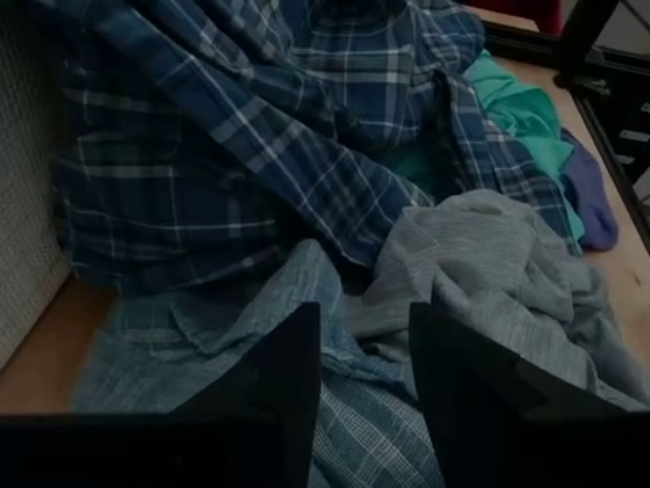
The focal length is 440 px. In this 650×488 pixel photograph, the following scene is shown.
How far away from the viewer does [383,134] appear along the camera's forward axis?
241 millimetres

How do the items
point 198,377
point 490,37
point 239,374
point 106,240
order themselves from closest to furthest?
point 239,374
point 198,377
point 106,240
point 490,37

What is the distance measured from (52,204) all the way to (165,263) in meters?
0.080

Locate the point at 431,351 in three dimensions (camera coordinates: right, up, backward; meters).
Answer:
(0.022, -0.022, -0.089)

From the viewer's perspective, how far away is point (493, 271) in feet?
0.654

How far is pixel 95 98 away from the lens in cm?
18.3

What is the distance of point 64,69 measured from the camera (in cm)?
17.9

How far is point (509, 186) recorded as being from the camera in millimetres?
307

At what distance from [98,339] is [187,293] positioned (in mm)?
47

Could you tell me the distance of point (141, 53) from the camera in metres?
0.154

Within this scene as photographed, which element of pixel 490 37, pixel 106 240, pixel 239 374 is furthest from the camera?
pixel 490 37

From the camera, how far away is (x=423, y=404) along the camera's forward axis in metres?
0.095

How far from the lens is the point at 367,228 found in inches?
8.81

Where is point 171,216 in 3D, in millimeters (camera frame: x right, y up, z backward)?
(-70, 13, -201)

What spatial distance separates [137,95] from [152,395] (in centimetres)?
12.2

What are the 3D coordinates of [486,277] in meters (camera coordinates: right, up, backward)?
(0.073, -0.015, -0.196)

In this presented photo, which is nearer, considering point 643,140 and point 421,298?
point 421,298

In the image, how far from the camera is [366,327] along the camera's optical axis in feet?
0.615

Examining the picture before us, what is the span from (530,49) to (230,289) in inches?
23.69

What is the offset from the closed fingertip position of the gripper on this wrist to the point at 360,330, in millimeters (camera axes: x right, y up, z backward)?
(5, -17, -78)

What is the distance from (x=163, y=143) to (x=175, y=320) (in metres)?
0.085

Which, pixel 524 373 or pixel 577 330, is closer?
pixel 524 373

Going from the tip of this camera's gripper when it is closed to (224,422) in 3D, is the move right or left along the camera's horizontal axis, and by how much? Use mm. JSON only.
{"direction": "left", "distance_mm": 19}

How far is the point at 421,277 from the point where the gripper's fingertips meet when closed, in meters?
0.092

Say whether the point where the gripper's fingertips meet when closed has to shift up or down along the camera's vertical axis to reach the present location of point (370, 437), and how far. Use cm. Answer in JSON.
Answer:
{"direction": "down", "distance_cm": 4.3}

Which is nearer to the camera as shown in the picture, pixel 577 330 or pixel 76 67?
pixel 76 67

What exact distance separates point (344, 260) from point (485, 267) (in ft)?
0.217
